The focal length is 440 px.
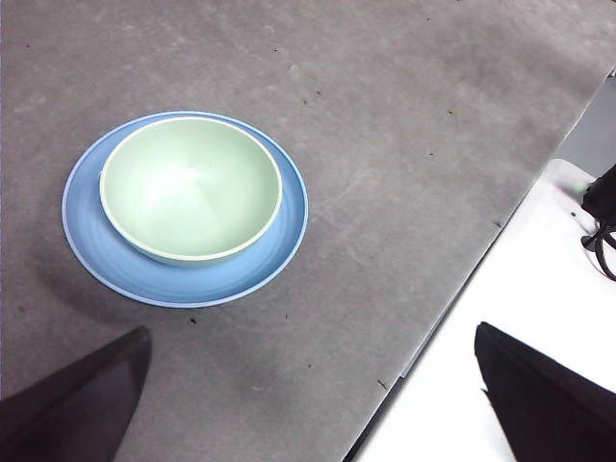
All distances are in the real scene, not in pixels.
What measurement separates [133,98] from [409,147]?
30.0cm

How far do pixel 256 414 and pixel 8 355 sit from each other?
7.10 inches

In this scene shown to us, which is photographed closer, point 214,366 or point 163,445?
point 163,445

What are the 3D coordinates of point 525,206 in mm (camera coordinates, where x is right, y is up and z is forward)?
(233, 28, 488)

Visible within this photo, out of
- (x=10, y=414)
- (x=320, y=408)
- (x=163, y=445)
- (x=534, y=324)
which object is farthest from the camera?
(x=534, y=324)

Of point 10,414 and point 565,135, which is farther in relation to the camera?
point 565,135

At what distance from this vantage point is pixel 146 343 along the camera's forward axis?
0.394 ft

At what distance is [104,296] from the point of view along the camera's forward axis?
344 mm

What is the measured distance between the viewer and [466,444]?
342mm

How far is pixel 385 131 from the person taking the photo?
501 millimetres

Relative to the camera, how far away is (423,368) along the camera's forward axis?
0.37 metres

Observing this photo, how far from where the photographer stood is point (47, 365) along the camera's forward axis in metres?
0.31

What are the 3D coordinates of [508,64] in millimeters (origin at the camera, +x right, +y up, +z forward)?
(272, 236, 619)

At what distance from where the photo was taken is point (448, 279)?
16.40 inches

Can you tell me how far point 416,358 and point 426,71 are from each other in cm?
38.1

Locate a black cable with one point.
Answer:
(603,237)

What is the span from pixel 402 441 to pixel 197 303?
188 millimetres

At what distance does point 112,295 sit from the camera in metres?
0.35
